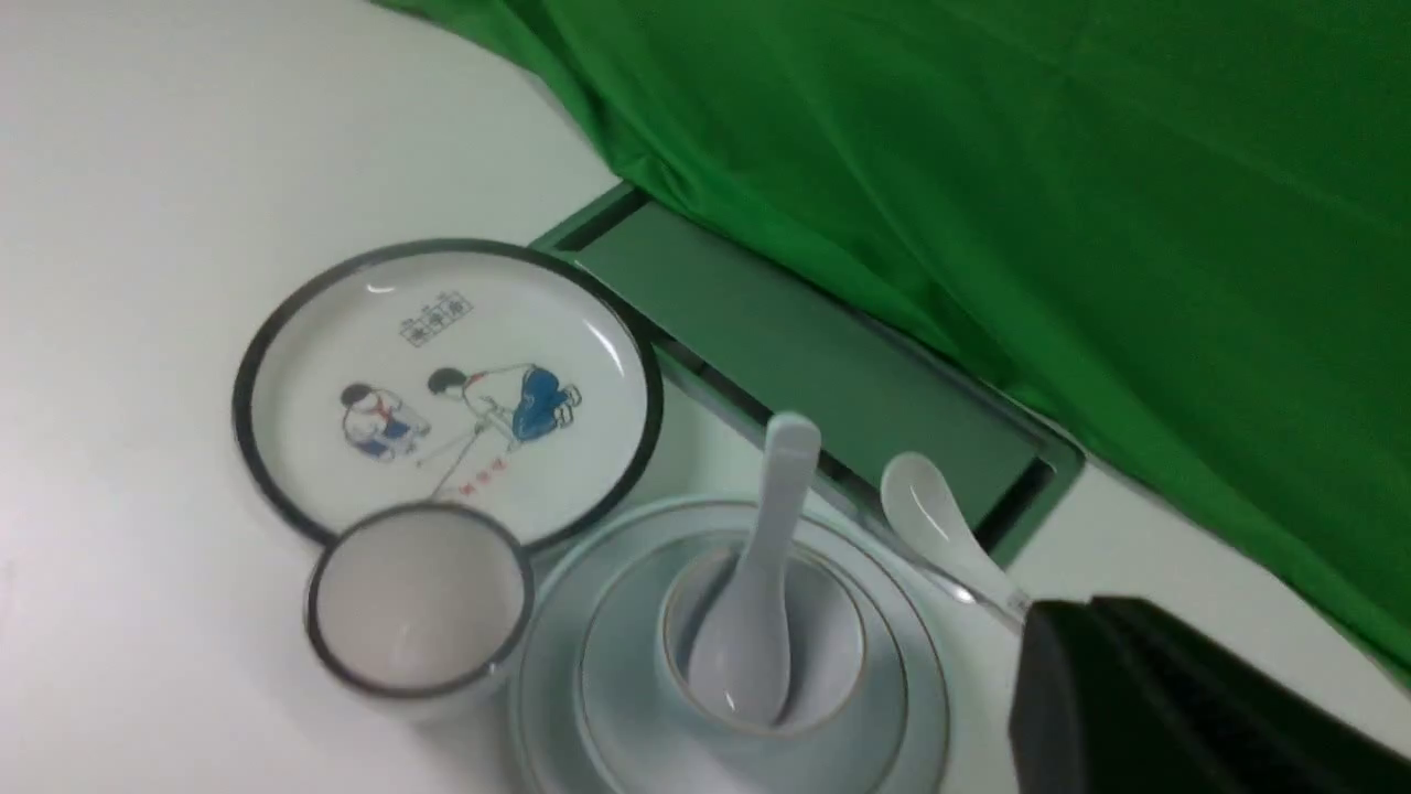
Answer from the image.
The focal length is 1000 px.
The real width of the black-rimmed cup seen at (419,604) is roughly 7.4 centimeters.
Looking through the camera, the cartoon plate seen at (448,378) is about 47.3 centimeters away.
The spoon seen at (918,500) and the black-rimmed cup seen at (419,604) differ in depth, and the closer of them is the black-rimmed cup.
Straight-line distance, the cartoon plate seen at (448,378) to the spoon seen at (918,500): 22.7 centimeters.
